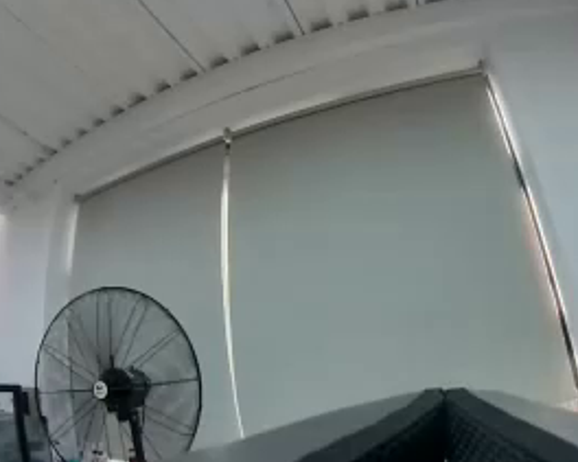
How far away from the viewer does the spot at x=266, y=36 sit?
80.4 in
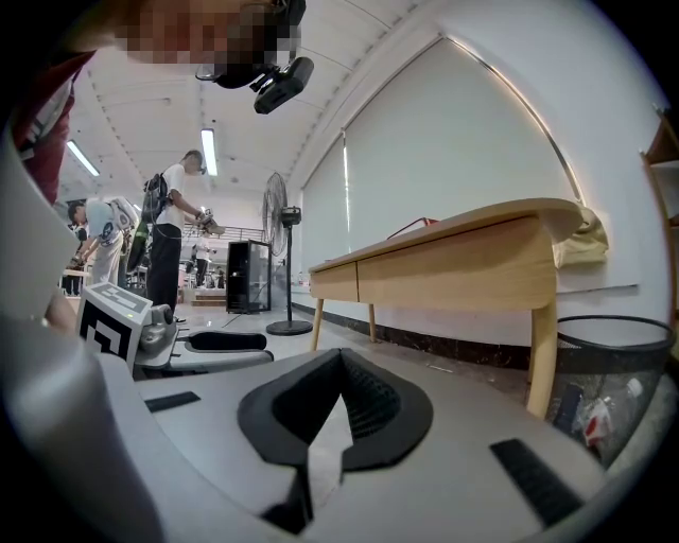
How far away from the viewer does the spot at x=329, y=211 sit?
87.0 in
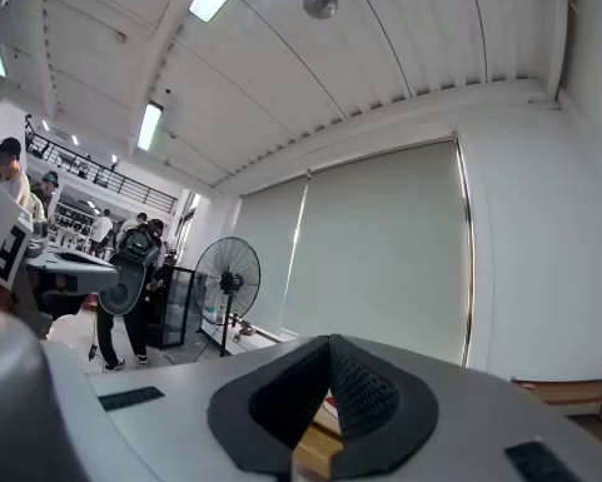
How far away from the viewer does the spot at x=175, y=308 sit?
90.7 in
